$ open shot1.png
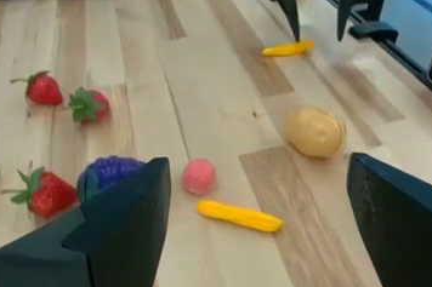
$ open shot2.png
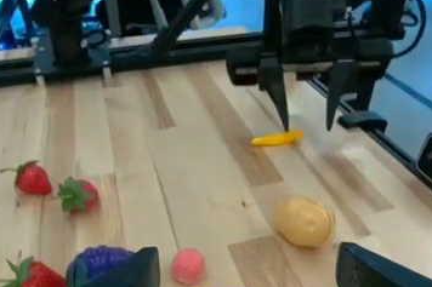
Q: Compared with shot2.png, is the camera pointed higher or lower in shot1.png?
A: Lower
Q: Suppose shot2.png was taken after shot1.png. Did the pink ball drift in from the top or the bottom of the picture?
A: The top
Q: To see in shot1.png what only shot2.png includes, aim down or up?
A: Up
